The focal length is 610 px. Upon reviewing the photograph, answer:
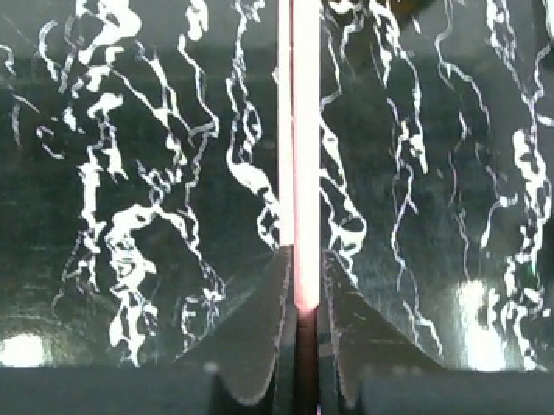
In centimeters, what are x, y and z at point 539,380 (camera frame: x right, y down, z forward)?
(1.5, 1.0, 3.4)

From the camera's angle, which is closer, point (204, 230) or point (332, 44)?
point (204, 230)

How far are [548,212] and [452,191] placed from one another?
82mm

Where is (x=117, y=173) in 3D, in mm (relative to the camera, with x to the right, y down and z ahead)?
(-100, -22, 389)

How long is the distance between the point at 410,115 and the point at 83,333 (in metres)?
0.265

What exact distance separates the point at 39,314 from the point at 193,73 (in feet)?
0.590

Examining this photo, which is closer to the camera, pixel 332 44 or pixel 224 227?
pixel 224 227

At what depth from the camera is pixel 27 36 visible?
0.395 metres

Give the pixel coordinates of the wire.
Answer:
(305, 36)

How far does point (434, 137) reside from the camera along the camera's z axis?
1.448 feet

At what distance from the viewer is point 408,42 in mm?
453

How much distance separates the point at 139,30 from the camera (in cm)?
41.1

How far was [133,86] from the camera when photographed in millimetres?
403

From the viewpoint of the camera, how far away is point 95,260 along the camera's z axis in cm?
37.7

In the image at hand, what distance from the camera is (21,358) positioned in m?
0.358

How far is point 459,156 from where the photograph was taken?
17.41 inches

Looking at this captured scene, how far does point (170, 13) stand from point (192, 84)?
0.178 ft

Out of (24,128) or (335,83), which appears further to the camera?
(335,83)
